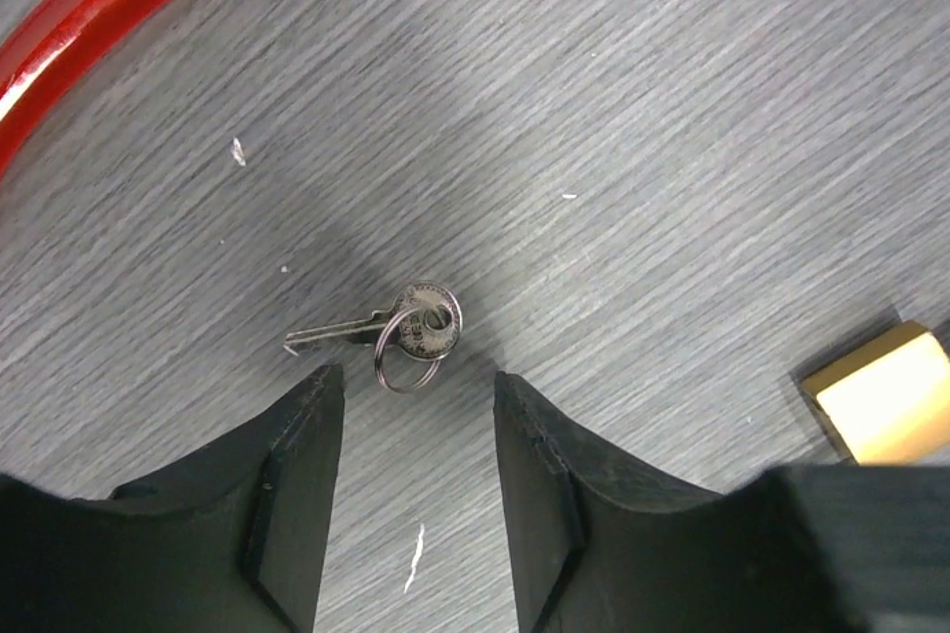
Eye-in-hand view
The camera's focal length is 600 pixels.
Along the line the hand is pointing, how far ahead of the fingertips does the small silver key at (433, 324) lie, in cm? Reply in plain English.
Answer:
Measured along the approach axis, the fingertips are short of the small silver key at (433, 324) by 1.0 cm.
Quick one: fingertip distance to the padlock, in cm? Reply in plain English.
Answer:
The distance from the fingertips to the padlock is 12.2 cm.
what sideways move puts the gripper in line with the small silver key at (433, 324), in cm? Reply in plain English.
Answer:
Compared with the fingertips, the small silver key at (433, 324) sits off to the side by 0.5 cm right.
